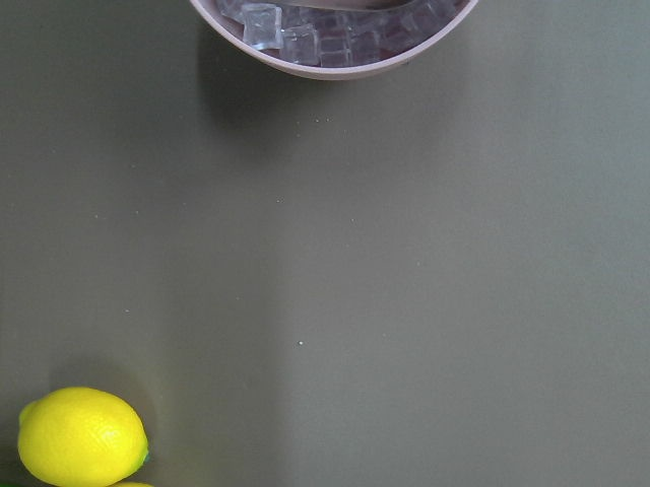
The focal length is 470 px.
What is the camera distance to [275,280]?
14.42 inches

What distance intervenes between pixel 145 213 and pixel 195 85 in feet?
0.350

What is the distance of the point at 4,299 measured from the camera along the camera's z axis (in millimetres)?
374

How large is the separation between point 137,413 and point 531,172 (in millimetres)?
360

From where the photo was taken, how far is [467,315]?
0.362 m

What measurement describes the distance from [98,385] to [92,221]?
130mm

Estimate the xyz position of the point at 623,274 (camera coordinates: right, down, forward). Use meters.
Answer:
(0.226, 0.025, 0.356)

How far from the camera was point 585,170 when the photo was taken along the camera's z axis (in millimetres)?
354

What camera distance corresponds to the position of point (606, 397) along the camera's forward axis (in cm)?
36.1

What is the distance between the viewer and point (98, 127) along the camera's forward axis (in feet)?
1.201

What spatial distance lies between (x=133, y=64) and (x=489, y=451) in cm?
40.9

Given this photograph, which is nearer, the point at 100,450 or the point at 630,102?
the point at 100,450

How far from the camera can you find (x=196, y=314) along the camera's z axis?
37.0cm

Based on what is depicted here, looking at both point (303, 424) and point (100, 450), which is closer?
point (100, 450)

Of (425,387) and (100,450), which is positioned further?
(425,387)

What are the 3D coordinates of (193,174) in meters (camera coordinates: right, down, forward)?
(-0.103, -0.053, 0.365)

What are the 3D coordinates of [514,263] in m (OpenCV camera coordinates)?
(0.144, 0.016, 0.359)

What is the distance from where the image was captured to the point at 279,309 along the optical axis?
1.204ft

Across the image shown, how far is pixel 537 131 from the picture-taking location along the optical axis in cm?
35.4

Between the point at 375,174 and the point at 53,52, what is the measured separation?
268 millimetres

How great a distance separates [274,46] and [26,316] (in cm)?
28.7
